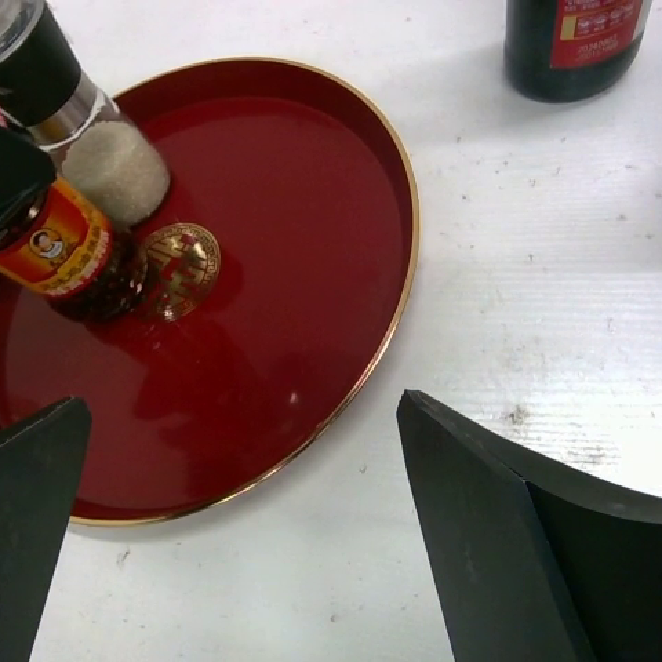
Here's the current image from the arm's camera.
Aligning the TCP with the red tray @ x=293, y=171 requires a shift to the right.
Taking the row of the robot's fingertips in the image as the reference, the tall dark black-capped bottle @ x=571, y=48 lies above it.
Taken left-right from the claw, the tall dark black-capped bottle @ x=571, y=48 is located 16 cm right.
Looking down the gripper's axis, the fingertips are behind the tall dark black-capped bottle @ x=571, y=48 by 19 cm.
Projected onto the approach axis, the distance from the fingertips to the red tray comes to 21 cm.
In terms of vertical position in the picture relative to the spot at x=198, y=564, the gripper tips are further up.
